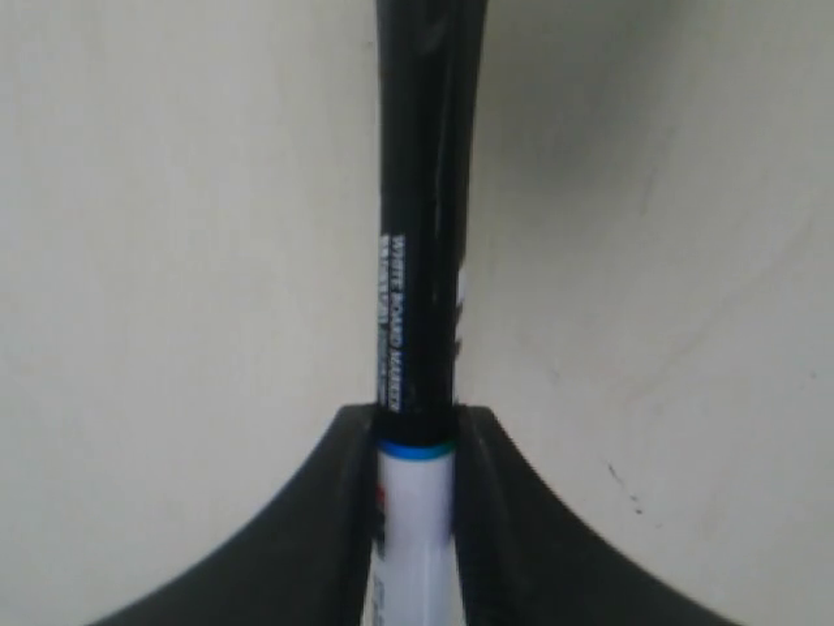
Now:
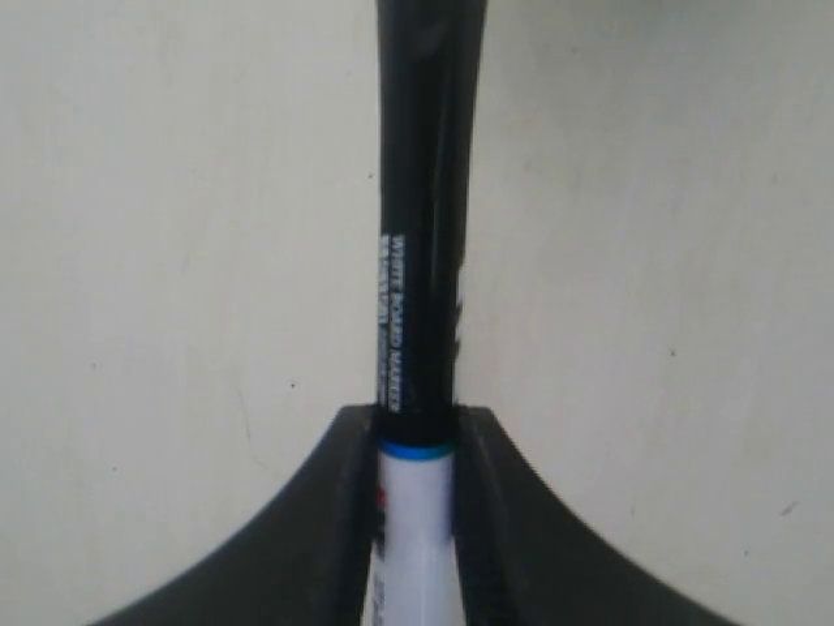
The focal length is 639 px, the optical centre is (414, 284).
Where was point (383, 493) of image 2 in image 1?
moved
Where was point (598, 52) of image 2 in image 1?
out of view
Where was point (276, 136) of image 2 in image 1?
out of view
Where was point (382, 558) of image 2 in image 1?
moved
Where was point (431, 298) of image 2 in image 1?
moved
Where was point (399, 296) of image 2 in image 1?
moved
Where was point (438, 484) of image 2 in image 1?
moved
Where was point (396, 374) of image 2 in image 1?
moved
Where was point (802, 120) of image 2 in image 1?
out of view
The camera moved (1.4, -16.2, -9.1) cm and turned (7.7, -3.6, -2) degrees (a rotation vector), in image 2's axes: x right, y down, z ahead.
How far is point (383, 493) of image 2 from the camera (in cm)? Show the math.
Same point in image 1: it moved, so can't triangulate
Estimated depth ≈ 10.5 cm
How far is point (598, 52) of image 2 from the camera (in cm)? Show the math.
Same point in image 1: out of view, so can't triangulate
Estimated depth ≈ 13.2 cm
